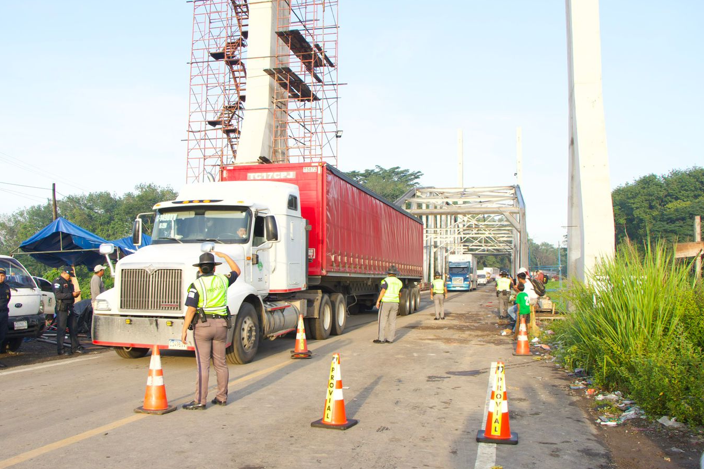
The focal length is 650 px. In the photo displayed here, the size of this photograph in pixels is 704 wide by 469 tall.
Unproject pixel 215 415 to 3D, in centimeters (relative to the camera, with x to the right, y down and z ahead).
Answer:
(-156, 207, 738)

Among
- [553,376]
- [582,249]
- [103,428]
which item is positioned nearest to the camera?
[103,428]

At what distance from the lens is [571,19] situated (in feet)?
46.4

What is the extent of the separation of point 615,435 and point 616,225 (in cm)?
6063

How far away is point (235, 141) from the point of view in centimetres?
3295

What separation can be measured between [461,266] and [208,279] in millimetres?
49956

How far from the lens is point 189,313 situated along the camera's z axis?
25.1 feet

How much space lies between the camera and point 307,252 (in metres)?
15.0

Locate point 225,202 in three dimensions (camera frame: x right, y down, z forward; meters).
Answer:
(-2.38, -0.61, 12.23)

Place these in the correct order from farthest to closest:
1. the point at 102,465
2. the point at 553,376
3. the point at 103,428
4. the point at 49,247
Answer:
the point at 49,247, the point at 553,376, the point at 103,428, the point at 102,465

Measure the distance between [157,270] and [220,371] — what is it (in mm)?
3649

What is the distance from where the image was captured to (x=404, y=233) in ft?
84.3

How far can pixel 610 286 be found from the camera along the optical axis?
31.9ft

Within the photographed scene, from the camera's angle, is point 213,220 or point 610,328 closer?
point 610,328

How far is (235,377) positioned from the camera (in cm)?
997

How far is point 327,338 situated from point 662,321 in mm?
9138

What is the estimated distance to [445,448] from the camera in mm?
6199

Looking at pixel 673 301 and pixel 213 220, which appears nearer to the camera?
pixel 673 301

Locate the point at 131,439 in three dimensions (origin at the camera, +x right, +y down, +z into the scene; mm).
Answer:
(-2154, 2000, 6290)

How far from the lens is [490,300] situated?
39544 mm

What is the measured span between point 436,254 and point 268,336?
6285cm

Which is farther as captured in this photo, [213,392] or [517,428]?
[213,392]

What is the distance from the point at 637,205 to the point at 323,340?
5545 centimetres
